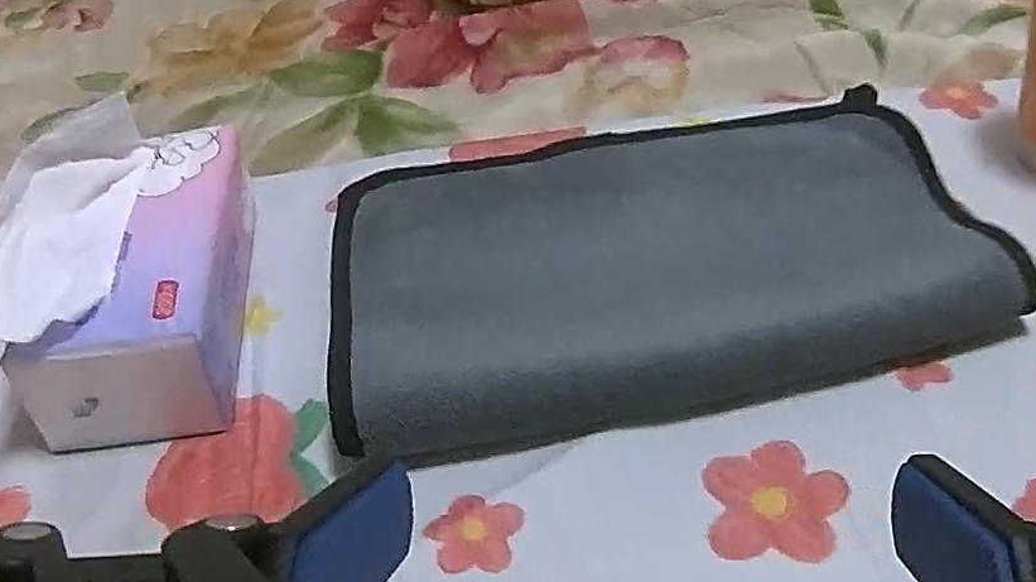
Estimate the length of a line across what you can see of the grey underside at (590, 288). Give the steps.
Physical size ~ 29.2 cm
Endpoints: (336, 330), (972, 225)
Apparent size = sqrt((972 - 336)**2 + (330 - 225)**2) = 645 px
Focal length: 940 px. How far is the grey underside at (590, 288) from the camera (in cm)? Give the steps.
Depth = focal length * physical size / apparent size = 940 * 29.2 / 645 = 42.6 cm
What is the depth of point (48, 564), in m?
0.078
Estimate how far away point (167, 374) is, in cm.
32.8
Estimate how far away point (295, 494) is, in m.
0.332
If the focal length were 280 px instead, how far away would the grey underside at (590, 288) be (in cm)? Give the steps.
Depth = focal length * physical size / apparent size = 280 * 29.2 / 645 = 12.7 cm
